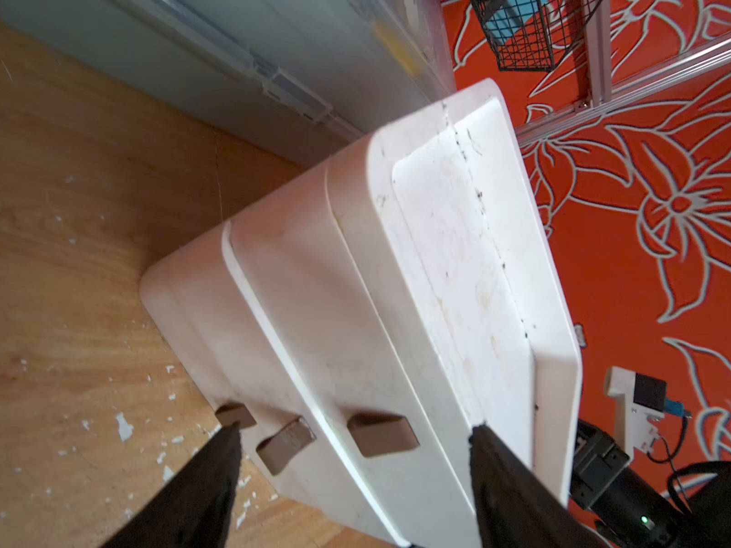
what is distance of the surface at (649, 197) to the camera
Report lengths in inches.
24in

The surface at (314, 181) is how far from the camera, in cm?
13cm

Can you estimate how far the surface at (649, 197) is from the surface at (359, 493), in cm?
73cm

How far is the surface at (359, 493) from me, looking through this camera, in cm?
22cm

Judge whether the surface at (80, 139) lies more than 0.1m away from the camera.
yes

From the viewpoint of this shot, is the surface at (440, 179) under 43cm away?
yes

